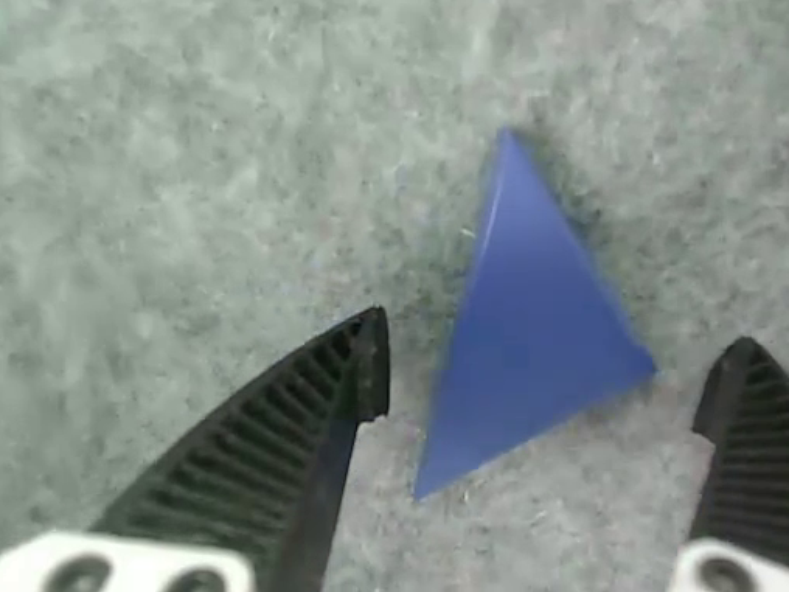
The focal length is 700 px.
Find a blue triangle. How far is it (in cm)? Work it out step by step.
Location: (544, 348)
Edges: (460, 313), (652, 362)
Apparent span = sqrt((652 - 460)^2 + (362 - 313)^2) = 198 px
Actual span ≈ 3.3 cm
Depth = focal length * actual span / apparent span = 700 * 3.3 / 198 = 11.7 cm
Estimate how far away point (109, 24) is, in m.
0.114
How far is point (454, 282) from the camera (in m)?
0.123
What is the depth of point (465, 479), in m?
0.133
